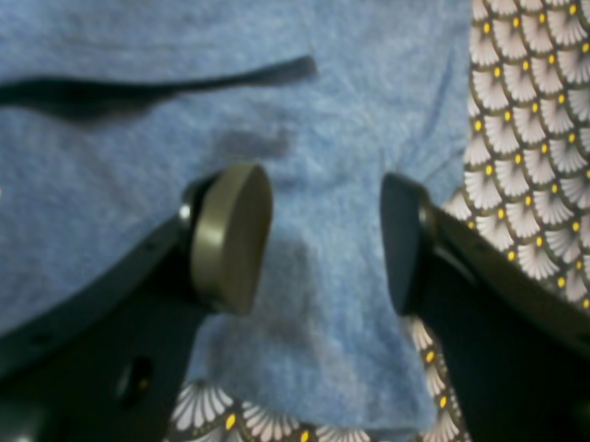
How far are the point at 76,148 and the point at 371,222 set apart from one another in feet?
0.41

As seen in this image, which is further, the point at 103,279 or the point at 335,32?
the point at 335,32

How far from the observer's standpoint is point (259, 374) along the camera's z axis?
143 millimetres

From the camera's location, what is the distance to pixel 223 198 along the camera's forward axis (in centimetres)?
8.6

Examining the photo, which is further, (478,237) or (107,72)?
(107,72)

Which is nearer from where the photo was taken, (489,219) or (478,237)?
(478,237)

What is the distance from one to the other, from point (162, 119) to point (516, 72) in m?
0.22

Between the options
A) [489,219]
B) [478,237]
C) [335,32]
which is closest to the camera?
[478,237]

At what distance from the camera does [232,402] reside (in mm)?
150

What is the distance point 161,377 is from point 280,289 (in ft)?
0.24

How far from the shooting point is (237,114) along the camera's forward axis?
0.15 meters

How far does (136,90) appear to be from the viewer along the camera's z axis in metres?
0.13

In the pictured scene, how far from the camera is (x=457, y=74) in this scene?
0.619 feet

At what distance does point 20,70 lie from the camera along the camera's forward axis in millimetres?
119

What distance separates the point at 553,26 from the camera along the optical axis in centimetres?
21.8

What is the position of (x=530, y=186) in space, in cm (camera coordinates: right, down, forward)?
(15.5, -2.3, 21.1)

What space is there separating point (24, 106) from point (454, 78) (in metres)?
0.20

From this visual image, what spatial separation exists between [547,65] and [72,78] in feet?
0.90

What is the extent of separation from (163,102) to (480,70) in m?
0.18

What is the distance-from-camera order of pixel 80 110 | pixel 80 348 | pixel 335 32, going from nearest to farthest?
pixel 80 348, pixel 80 110, pixel 335 32

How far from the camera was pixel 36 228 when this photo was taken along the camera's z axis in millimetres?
120

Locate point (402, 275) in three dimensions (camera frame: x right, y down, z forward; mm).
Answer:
(31, 16, 94)

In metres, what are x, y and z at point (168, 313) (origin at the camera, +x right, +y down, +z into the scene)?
(-0.029, 0.021, 0.079)
